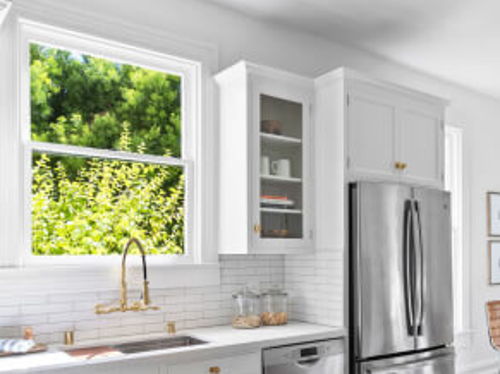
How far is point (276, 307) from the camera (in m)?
3.627
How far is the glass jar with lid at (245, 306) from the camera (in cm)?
353.5
